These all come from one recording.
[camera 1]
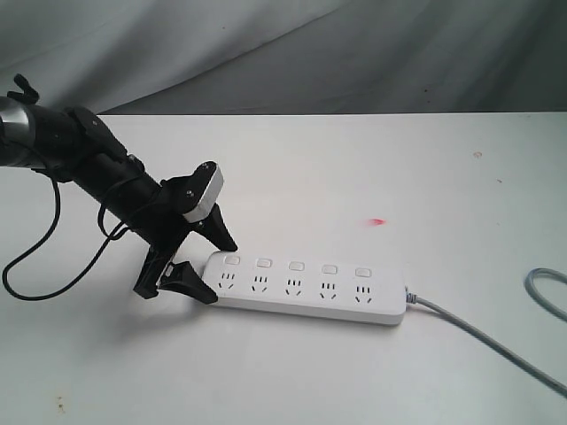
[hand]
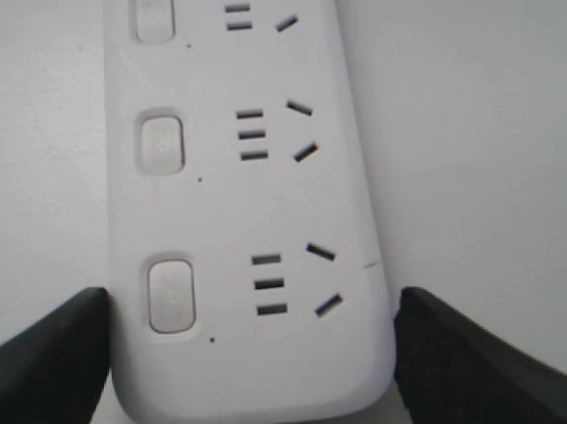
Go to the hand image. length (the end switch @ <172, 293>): 0.7 inches
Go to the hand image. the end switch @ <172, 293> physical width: 0.4 inches
